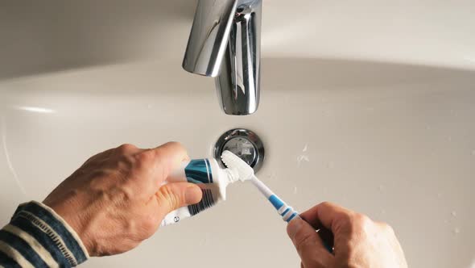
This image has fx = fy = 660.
the blue and white toothpaste tube near (x=205, y=182) camera range: 63.2 centimetres
the toothbrush near (x=262, y=188) distance from lens: 67.7 centimetres
true distance the chrome drain cover near (x=241, y=147) to the blue and white toothpaste tube near (x=205, y=182): 16.1 centimetres
